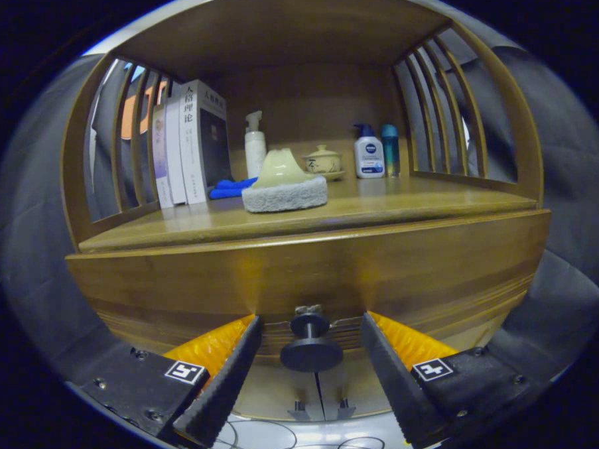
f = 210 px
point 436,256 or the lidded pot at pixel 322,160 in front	Point 436,256.
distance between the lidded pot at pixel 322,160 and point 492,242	32.8cm.
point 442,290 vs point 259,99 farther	Point 259,99.
